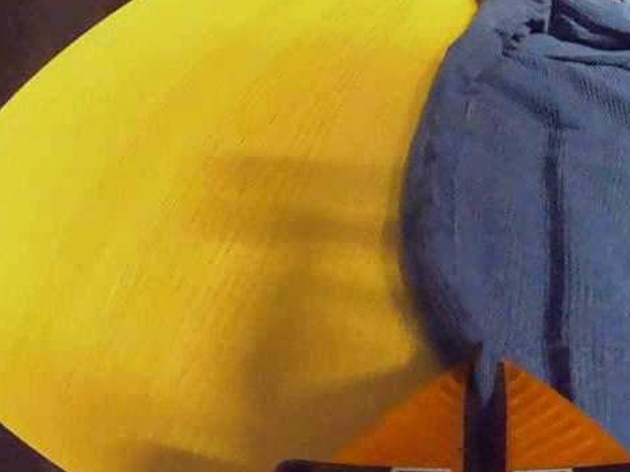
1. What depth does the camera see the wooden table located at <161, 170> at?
The depth is 23.5 centimeters.
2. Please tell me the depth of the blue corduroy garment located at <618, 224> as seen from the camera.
15.9 centimeters, roughly.
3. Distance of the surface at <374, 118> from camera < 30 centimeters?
yes
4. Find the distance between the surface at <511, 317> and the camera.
Close to 14.9 centimeters.
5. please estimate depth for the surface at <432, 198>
18.6 centimeters, roughly.
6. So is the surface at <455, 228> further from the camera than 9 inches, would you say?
no
